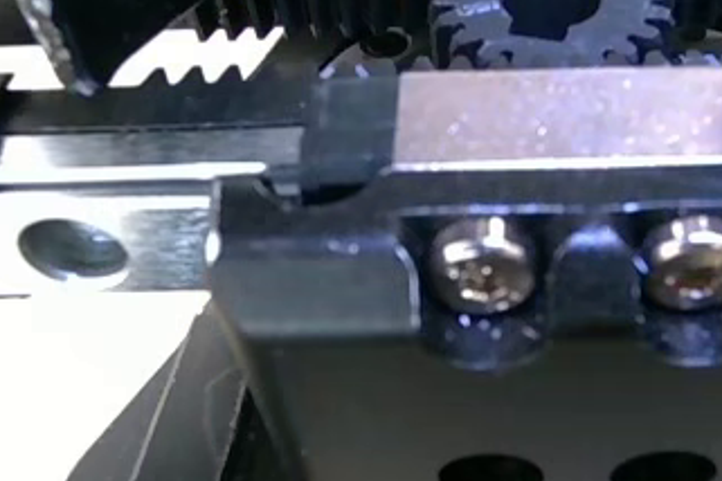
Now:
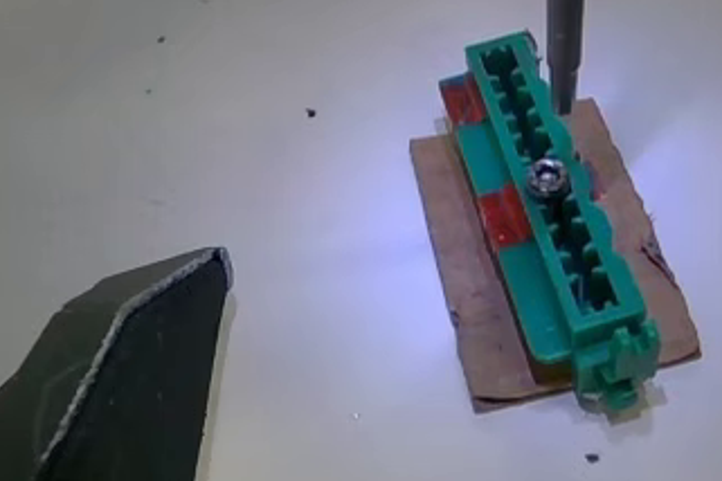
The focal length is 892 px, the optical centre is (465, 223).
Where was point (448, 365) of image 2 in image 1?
out of view
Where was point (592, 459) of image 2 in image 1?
out of view
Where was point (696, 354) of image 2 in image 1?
out of view
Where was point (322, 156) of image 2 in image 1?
out of view
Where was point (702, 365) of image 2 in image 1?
out of view
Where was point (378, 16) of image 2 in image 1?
out of view
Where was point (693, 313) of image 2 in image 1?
out of view
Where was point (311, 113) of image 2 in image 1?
out of view
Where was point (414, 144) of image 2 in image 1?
out of view
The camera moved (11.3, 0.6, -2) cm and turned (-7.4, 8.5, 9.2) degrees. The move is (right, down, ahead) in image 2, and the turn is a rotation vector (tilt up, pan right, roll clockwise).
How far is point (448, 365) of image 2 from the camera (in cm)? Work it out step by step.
In image 1: out of view, so can't triangulate
Depth by eye: about 10.9 cm
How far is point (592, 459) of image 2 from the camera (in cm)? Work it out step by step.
In image 1: out of view, so can't triangulate
Depth by eye: about 10.1 cm
